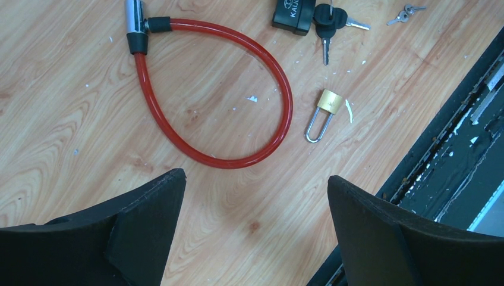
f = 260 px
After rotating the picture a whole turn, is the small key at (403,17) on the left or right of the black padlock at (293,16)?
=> right
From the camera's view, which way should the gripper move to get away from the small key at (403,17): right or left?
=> left
